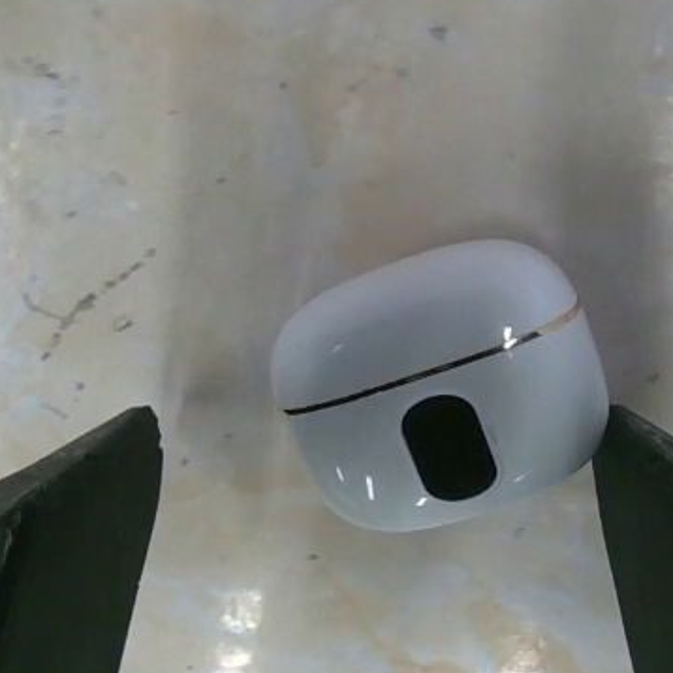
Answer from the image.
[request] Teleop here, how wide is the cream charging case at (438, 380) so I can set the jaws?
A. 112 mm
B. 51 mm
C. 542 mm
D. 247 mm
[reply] B. 51 mm
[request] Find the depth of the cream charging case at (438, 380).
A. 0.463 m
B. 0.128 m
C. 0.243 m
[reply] B. 0.128 m
